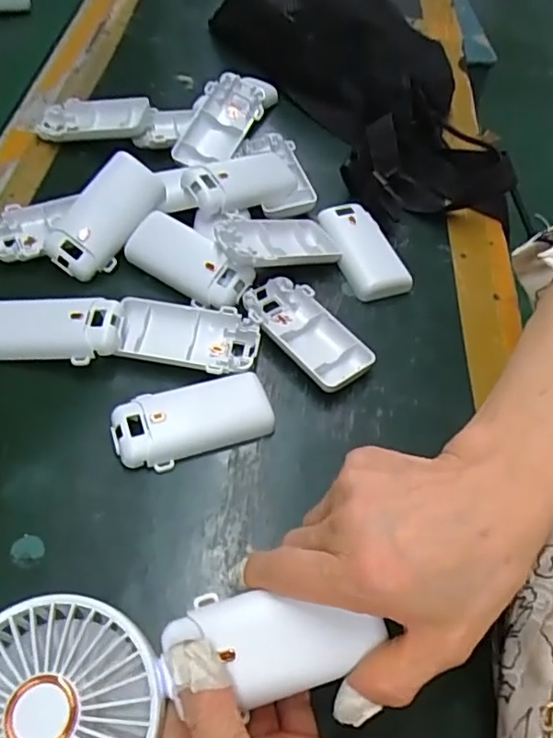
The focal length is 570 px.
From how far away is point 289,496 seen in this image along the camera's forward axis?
326mm

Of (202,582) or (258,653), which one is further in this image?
(202,582)

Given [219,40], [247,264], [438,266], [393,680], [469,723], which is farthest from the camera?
[219,40]

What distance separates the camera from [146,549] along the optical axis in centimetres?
30.0

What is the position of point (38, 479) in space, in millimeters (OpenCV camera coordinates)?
(-132, 61, 312)

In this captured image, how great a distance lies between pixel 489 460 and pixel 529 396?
0.042 m

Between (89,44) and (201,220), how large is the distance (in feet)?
1.065

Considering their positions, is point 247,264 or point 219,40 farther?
point 219,40

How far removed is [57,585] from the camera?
0.288 metres

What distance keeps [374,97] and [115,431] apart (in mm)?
401

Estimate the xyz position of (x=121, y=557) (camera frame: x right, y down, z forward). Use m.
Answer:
(-0.081, 0.099, 0.297)

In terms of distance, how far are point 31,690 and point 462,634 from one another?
167 millimetres

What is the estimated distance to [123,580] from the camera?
29.1 cm

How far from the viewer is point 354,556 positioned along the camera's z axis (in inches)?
8.44

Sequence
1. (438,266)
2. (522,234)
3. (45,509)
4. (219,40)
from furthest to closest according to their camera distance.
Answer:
(219,40) > (522,234) > (438,266) > (45,509)

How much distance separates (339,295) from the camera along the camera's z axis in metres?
0.428

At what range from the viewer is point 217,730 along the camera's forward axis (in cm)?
20.0

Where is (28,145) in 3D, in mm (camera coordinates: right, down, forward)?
(-217, -196, 508)

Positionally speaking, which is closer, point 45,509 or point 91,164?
point 45,509

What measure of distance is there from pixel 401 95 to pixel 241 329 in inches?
11.93

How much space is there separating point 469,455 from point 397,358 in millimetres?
155

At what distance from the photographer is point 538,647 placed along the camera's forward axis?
0.216m

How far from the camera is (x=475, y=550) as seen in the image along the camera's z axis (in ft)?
0.714
